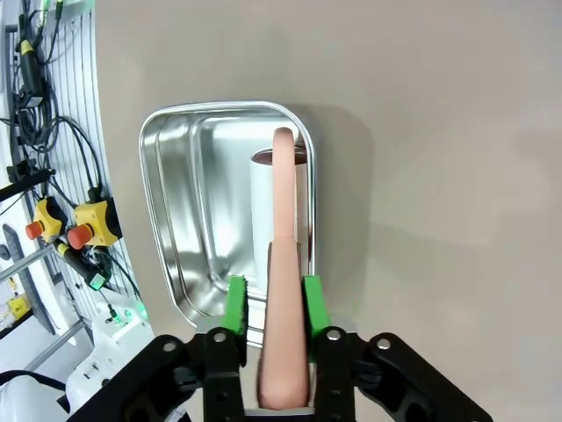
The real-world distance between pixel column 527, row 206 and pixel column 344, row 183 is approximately 14 centimeters.
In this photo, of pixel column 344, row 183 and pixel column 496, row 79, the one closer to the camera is pixel column 496, row 79.
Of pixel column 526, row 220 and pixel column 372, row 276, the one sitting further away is pixel column 372, row 276.
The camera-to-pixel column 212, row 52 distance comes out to 22 centimeters.
